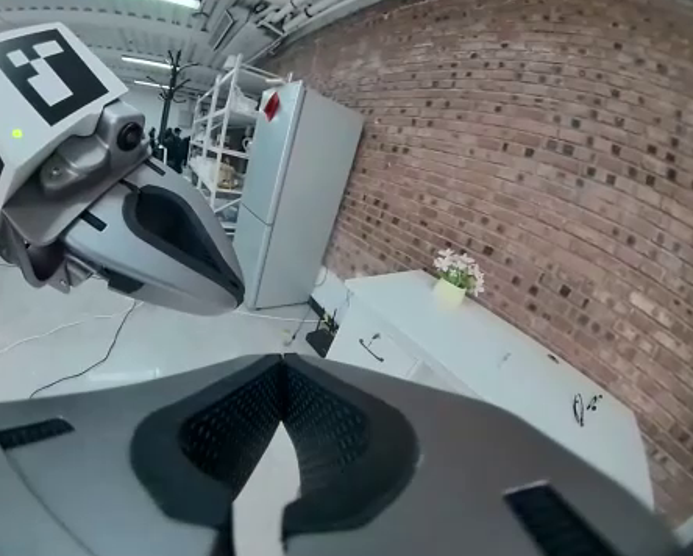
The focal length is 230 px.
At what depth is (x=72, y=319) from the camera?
0.83 meters

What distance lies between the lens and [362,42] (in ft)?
4.58

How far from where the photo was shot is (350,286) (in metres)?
0.88

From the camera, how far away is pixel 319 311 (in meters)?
1.96

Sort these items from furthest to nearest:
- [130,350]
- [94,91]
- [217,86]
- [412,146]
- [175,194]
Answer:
[217,86]
[412,146]
[130,350]
[175,194]
[94,91]

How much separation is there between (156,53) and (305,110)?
550.8cm

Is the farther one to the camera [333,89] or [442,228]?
[333,89]

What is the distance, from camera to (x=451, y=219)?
4.039 feet

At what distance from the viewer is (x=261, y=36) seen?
1.93 metres

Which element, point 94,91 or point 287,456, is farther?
point 287,456

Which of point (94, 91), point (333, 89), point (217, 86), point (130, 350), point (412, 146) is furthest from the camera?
point (217, 86)

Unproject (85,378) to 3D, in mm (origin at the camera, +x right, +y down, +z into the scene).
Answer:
(-1191, 566, 681)

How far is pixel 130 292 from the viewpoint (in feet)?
0.31

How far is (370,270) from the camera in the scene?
1.64 metres

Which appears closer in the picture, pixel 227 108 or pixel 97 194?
pixel 97 194

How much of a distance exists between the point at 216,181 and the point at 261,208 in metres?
1.20

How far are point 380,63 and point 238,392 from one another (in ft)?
6.71

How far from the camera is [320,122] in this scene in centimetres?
124.2

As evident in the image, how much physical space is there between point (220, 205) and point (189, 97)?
4995 mm

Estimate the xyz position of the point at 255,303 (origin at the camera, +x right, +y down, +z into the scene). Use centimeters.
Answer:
(-66.2, 20.5, 166.2)

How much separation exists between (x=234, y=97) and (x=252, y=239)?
1604 mm

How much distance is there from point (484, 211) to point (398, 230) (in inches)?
20.03

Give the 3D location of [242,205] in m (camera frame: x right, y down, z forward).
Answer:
(-0.775, -0.545, 1.606)
